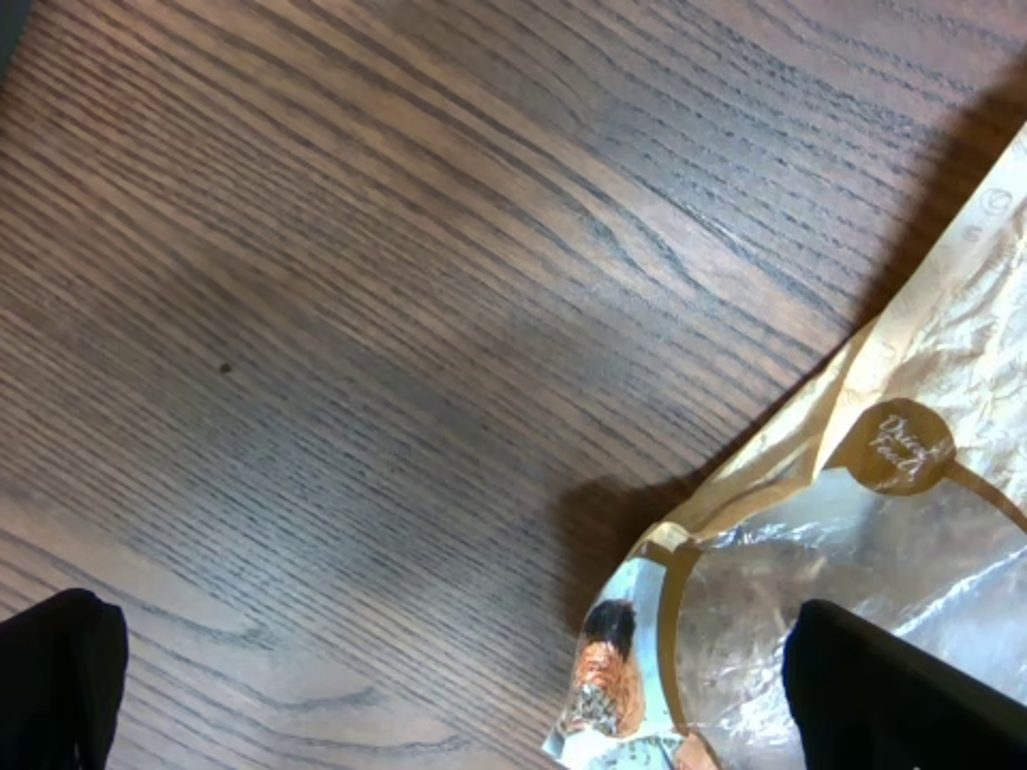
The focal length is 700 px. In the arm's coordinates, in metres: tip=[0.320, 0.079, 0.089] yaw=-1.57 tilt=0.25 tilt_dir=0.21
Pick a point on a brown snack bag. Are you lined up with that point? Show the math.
Brown snack bag: at (918, 501)
Where the gripper would land: (463, 434)
Offset right in the picture ≈ 0.107 m
Offset up in the picture ≈ -0.005 m
Picture right, in the arm's axes = (cos(yaw), sin(yaw)) = (cos(-1.57), sin(-1.57)) = (0.001, -1.000)
Picture up, in the arm's axes = (-sin(yaw), cos(yaw)) = (1.000, 0.001)
Move = offset right × picture right + offset up × picture up = 0.107 × (0.001, -1.000) + (-0.005) × (1.000, 0.001) = (-0.005, -0.107) m
New position = tip + move = (0.320, 0.079) + (-0.005, -0.107) = (0.315, -0.028) m
Length of the move = √((-0.005)² + (-0.107)²) = 0.107 m
Lined up (within 0.02 m)? 0.107 ≥ 0.02, so no
